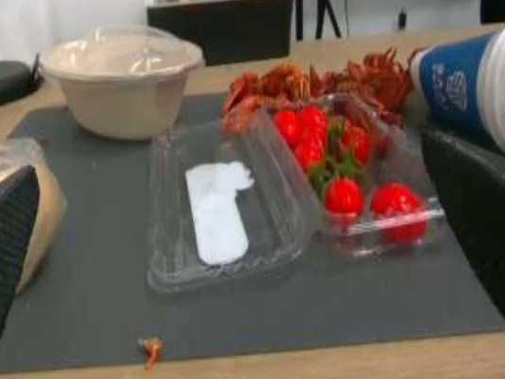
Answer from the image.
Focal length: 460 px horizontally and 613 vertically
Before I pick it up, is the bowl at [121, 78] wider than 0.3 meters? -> no
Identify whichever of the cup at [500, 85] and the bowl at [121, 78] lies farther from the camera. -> the bowl
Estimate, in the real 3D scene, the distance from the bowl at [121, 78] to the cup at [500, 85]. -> ~0.327 meters
